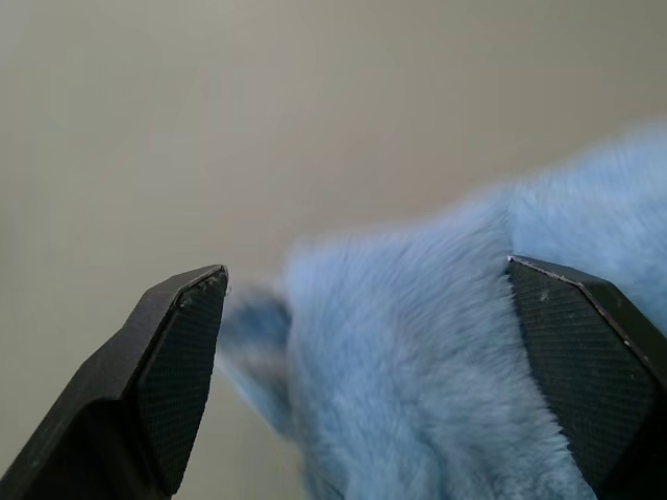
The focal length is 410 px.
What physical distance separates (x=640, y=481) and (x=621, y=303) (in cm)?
2.8

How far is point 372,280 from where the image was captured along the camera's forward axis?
0.329 ft

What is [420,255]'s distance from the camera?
101 mm

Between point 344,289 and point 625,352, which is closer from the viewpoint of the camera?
point 625,352

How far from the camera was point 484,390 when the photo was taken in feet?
0.286

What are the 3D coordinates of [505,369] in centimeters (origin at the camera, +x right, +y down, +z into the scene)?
(3.9, 2.6, 8.9)

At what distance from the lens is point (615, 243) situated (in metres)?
0.094

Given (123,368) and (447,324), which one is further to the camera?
(447,324)

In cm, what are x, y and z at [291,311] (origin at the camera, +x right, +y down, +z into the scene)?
(-0.9, 1.5, 10.2)

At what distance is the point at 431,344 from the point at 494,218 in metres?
0.035

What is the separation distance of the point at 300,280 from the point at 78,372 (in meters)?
0.053

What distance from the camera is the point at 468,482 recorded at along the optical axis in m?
0.084

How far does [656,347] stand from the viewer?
2.46 inches

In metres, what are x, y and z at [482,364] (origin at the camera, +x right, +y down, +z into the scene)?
(0.034, 0.025, 0.090)

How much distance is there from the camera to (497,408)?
3.35 inches

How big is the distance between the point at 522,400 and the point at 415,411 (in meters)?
0.022

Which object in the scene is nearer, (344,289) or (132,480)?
(132,480)

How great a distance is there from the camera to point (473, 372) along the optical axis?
0.293 feet

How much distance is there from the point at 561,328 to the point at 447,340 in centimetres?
2.3

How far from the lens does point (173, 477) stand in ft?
0.231
